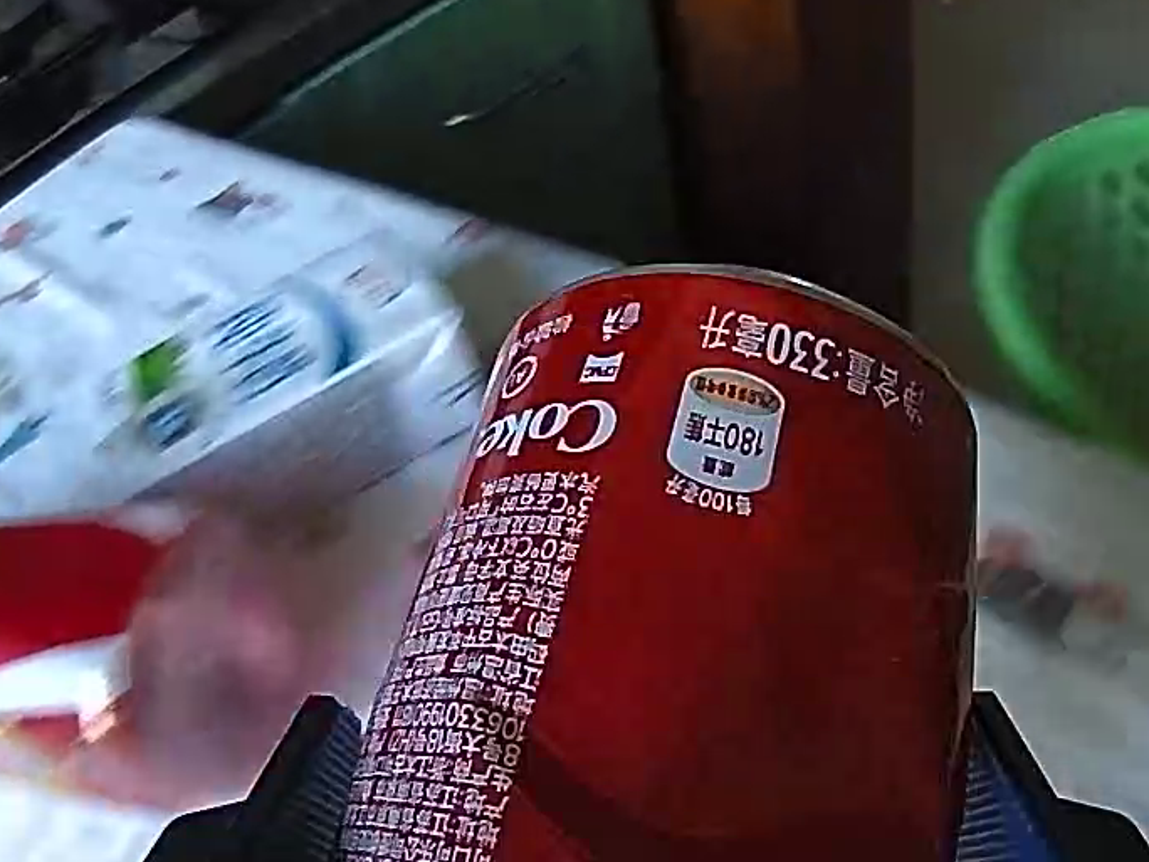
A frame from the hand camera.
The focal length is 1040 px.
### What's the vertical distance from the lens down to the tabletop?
About 8.3 inches.

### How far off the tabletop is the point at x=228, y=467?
About 1.3 inches.

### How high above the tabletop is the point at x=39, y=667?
About 2.5 inches.

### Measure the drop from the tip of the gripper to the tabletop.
About 3.6 inches.

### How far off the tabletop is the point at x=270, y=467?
About 1.0 inches.

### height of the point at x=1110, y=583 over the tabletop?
About 0.0 inches.

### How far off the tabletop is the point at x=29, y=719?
About 2.1 inches.

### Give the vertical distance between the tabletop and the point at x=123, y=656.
About 2.5 inches.

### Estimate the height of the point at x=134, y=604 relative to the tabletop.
About 2.5 inches.

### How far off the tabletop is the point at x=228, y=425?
About 1.6 inches.

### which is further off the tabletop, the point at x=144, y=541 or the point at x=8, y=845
The point at x=144, y=541.

